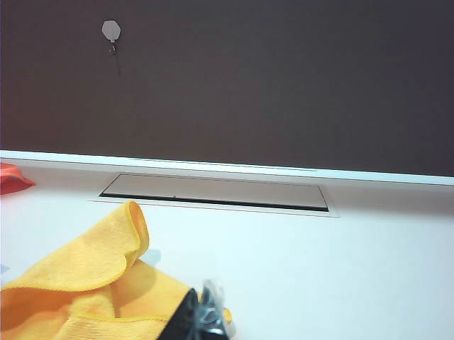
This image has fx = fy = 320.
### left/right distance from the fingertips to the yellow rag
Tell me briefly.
About 12.0 centimetres left.

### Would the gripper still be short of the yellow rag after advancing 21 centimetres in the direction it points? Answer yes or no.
no

